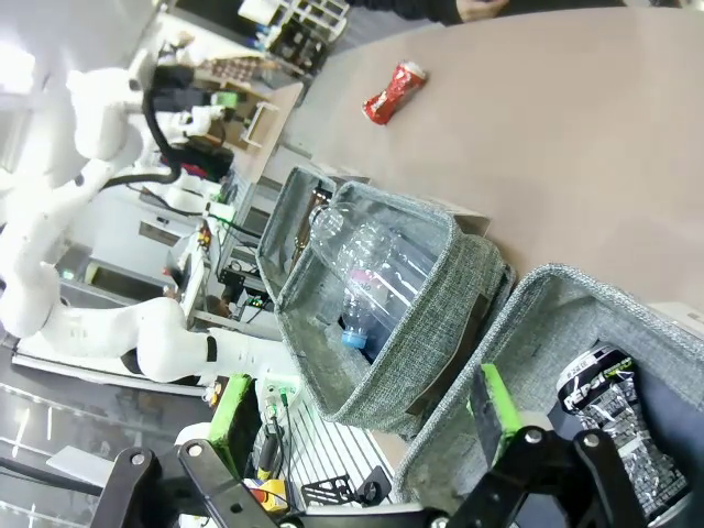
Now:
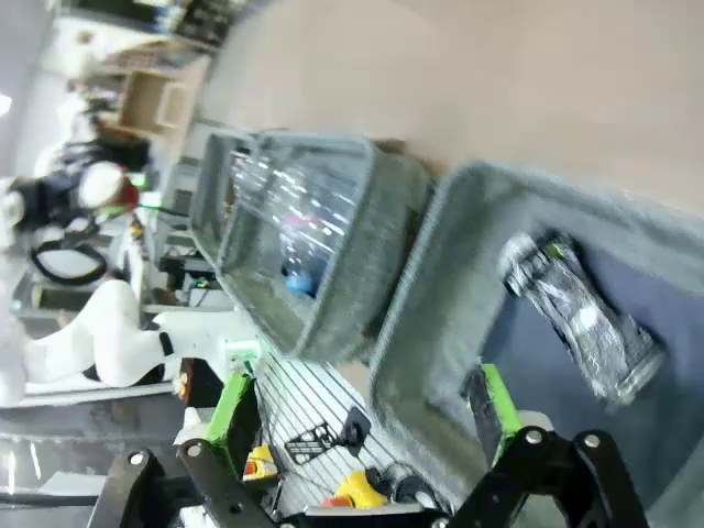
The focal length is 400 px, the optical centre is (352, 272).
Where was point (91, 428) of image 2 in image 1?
[114, 410]
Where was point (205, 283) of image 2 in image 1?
[259, 302]
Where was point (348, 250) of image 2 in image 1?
[410, 325]
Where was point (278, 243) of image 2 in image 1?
[341, 294]
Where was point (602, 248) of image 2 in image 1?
[659, 377]
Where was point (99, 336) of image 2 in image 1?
[144, 337]
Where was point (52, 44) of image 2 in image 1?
[152, 37]
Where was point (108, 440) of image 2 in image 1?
[127, 426]
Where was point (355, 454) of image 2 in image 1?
hidden
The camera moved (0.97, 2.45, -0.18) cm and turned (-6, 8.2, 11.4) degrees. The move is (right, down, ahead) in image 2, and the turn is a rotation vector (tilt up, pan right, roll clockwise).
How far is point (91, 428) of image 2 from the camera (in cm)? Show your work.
Same point in image 1: (114, 410)
Lens distortion: too large to triangulate
Estimated depth ≈ 277.3 cm
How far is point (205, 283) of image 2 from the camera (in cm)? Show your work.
Same point in image 1: (259, 302)
Lens distortion: too large to triangulate
Estimated depth ≈ 240.3 cm
